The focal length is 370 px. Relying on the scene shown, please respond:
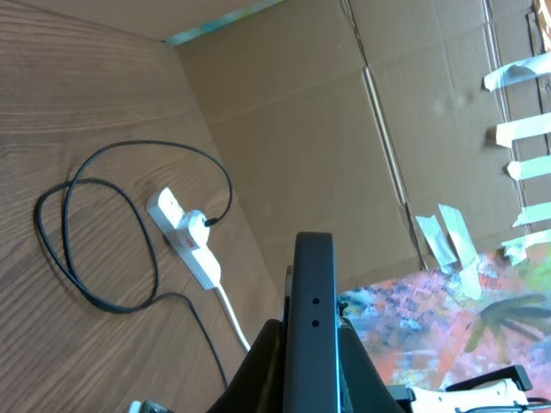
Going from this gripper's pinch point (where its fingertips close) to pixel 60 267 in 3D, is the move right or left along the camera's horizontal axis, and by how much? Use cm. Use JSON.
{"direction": "left", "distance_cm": 22.7}

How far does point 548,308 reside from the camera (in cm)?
106.1

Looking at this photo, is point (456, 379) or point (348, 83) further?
point (456, 379)

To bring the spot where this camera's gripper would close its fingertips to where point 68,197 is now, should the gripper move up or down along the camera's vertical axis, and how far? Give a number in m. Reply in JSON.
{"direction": "up", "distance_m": 0.044}

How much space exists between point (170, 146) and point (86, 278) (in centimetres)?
37.3

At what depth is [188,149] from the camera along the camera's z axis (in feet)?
2.720

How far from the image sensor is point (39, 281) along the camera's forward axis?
0.374 metres

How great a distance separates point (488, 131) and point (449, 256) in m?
0.360

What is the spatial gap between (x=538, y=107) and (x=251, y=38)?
73.6 centimetres

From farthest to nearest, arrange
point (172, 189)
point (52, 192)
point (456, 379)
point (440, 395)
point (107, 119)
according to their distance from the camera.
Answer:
point (456, 379) → point (172, 189) → point (107, 119) → point (52, 192) → point (440, 395)

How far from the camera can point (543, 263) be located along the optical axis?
1021mm

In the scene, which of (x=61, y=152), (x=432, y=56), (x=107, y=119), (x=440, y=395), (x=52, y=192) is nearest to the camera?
(x=440, y=395)

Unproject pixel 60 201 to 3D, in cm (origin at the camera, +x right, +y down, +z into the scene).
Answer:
(-24.3, -0.6, 43.2)

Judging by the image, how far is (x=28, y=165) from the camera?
1.331 feet

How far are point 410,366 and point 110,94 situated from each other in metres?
1.143

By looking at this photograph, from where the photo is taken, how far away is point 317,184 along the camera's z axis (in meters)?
1.013

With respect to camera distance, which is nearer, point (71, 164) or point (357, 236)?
point (71, 164)

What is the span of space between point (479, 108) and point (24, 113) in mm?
939

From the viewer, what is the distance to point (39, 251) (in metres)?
0.385

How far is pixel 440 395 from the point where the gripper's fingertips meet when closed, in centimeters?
33.8

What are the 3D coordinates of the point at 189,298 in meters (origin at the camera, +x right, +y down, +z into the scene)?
(-0.141, 0.154, 0.627)

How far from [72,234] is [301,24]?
721mm

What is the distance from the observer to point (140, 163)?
620mm

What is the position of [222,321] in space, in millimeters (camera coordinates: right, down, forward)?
(-101, 219, 715)

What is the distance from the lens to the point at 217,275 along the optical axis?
70.4cm

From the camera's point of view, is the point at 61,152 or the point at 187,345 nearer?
the point at 61,152

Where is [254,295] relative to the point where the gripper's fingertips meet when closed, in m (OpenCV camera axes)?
(-0.055, 0.185, 0.828)
